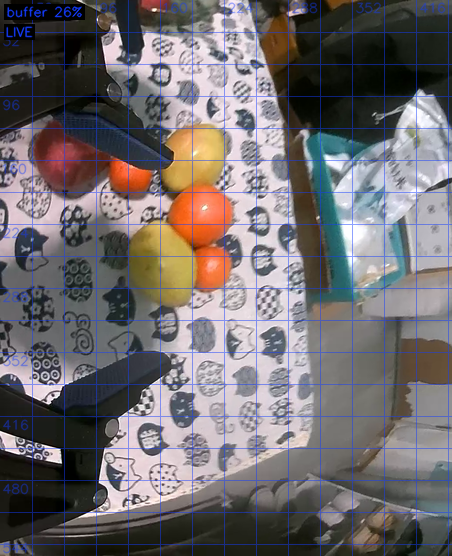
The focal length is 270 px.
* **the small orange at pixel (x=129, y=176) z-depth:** 9.1 in
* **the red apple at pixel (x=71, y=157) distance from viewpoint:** 7.0 in
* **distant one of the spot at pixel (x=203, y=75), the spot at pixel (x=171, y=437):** the spot at pixel (x=203, y=75)
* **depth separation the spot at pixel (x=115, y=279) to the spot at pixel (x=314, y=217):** 10.2 in
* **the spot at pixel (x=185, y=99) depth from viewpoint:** 11.6 in
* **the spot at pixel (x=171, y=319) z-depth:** 11.2 in
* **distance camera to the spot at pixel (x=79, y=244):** 9.2 in
